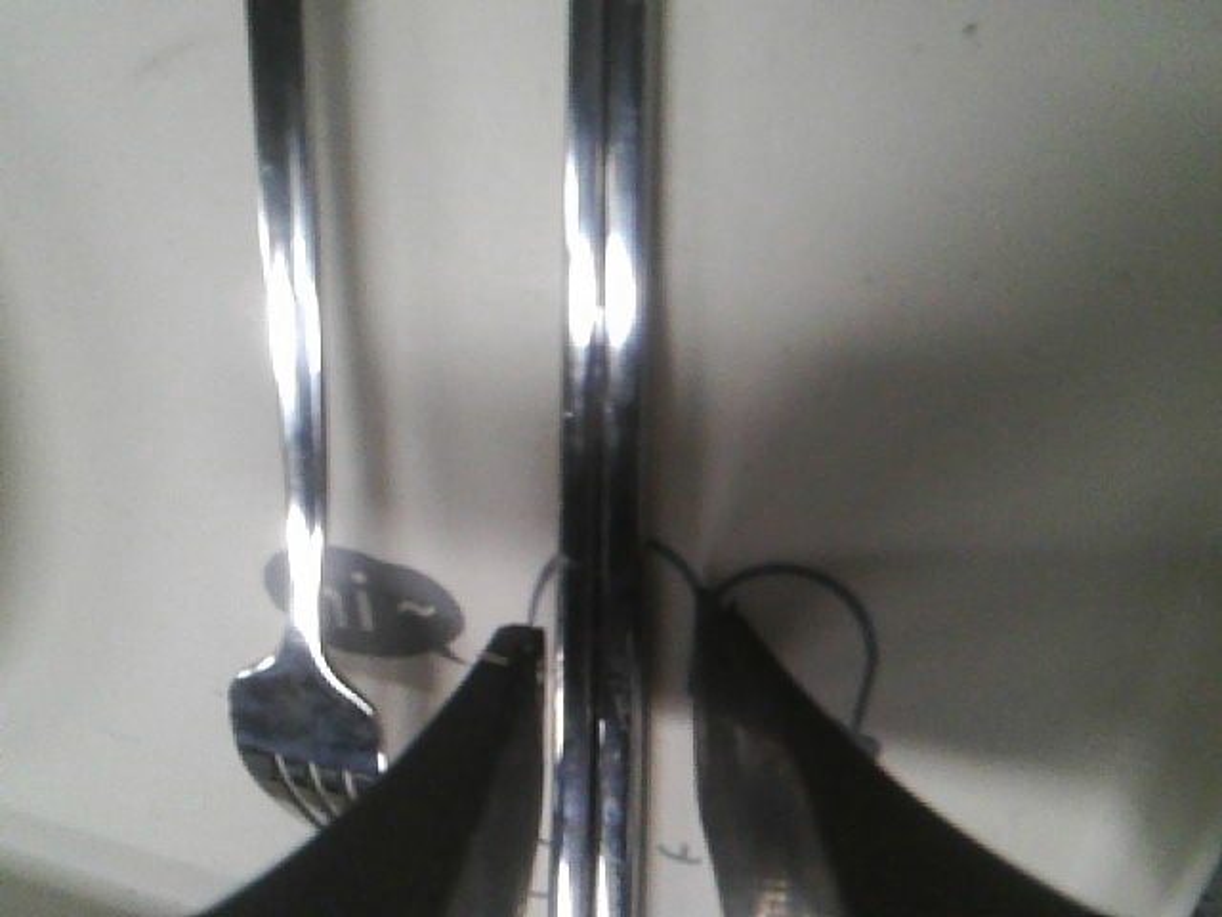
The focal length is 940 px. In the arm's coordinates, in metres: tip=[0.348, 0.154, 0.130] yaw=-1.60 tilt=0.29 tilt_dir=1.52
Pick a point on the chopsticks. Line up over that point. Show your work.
Chopsticks: at (604, 459)
Where the gripper would land: (652, 642)
Offset right in the picture ~ -0.006 m
Offset up in the picture ~ 0.026 m
Picture right, in the arm's axes = (cos(yaw), sin(yaw)) = (cos(-1.60), sin(-1.60)) = (-0.029, -1.000)
Picture up, in the arm's axes = (-sin(yaw), cos(yaw)) = (1.000, -0.029)
Move = offset right * picture right + offset up * picture up = -0.006 * (-0.029, -1.000) + 0.026 * (1.000, -0.029) = (0.026, 0.005) m
Goal = tip + move = (0.348, 0.154) + (0.026, 0.005) = (0.374, 0.159) m
Distance to move = sqrt(0.026**2 + 0.005**2) = 0.026 m
Lined up before the move (within 0.02 m)? 0.026 >= 0.02, so no
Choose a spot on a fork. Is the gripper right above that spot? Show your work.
Fork: at (294, 495)
Where the gripper would land: (652, 642)
Offset right in the picture ~ -0.050 m
Offset up in the picture ~ 0.019 m
Picture right, in the arm's axes = (cos(yaw), sin(yaw)) = (cos(-1.60), sin(-1.60)) = (-0.029, -1.000)
Picture up, in the arm's axes = (-sin(yaw), cos(yaw)) = (1.000, -0.029)
Move = offset right * picture right + offset up * picture up = -0.050 * (-0.029, -1.000) + 0.019 * (1.000, -0.029) = (0.020, 0.049) m
Goal = tip + move = (0.348, 0.154) + (0.020, 0.049) = (0.368, 0.203) m
Distance to move = sqrt(0.020**2 + 0.049**2) = 0.053 m
Lined up (within 0.02 m)? 0.053 >= 0.02, so no
